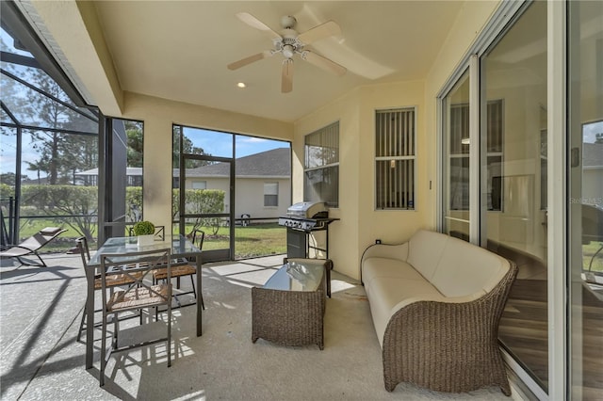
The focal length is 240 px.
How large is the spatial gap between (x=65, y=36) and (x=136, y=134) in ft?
7.43

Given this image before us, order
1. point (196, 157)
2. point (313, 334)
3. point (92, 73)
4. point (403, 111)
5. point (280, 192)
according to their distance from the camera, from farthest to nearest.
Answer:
point (280, 192)
point (196, 157)
point (403, 111)
point (92, 73)
point (313, 334)

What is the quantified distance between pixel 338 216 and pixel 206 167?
2.67 meters

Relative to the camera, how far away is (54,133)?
14.9ft

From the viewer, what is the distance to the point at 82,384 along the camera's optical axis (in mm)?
1612

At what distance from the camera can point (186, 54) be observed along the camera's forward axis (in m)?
2.90

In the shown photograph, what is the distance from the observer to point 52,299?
2908mm

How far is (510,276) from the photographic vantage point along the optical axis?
1452 millimetres

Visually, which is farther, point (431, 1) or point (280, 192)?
point (280, 192)

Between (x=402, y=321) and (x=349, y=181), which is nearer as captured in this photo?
(x=402, y=321)

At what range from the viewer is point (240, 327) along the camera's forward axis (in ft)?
7.74

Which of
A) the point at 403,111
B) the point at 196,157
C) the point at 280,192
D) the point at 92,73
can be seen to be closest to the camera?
the point at 92,73

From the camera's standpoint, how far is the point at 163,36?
2.57 meters

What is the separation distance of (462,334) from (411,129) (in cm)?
302

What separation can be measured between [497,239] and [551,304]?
824mm

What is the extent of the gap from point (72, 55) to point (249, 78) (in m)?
1.89

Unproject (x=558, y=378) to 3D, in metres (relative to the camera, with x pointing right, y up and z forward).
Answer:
(1.33, -0.92, 1.25)

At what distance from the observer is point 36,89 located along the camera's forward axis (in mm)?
3945

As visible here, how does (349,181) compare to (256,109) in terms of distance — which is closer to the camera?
(349,181)

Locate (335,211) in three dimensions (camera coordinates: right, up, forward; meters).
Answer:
(0.61, -0.19, 4.30)

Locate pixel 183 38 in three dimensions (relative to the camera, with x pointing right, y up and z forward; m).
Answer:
(-1.27, 1.75, 2.60)

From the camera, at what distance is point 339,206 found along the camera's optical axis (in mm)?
4215

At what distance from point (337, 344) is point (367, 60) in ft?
10.6
